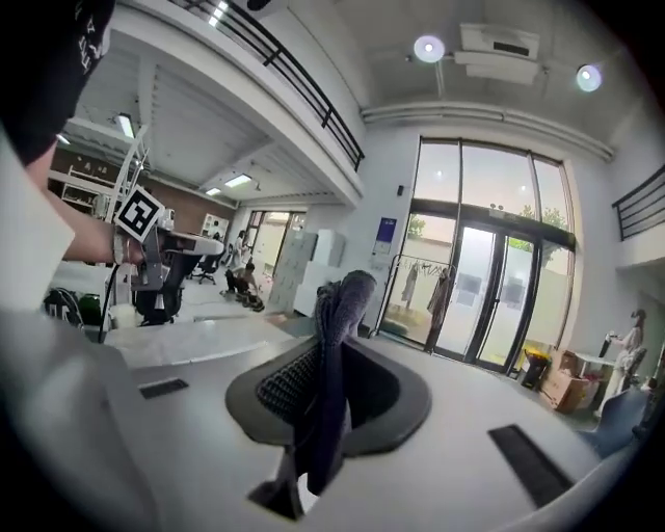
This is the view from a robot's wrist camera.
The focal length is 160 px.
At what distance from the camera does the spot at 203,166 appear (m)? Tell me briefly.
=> It's roughly 2.87 m from the lens.
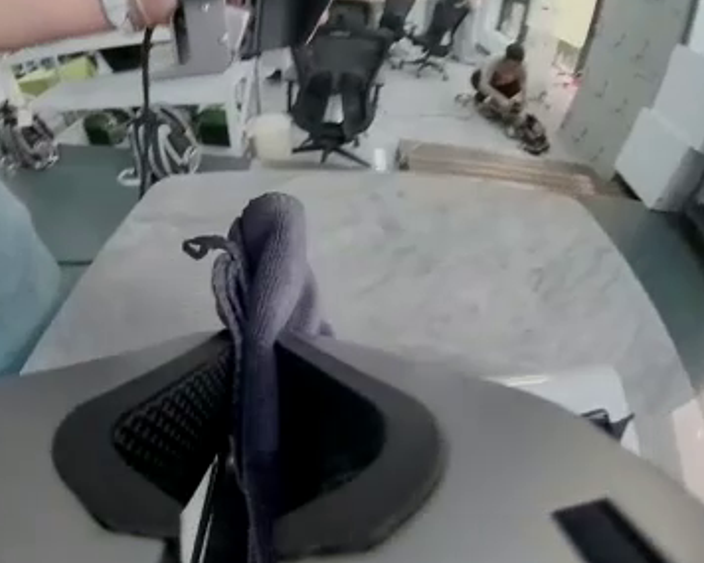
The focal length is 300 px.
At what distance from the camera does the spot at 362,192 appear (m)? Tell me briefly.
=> It's roughly 0.37 m from the lens.
